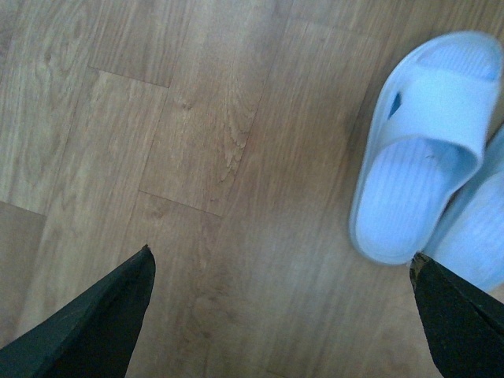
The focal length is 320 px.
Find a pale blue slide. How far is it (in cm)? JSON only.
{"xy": [392, 201], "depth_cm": 31.9}
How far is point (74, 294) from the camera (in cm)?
39.4
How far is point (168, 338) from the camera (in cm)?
38.1
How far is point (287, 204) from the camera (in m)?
0.35
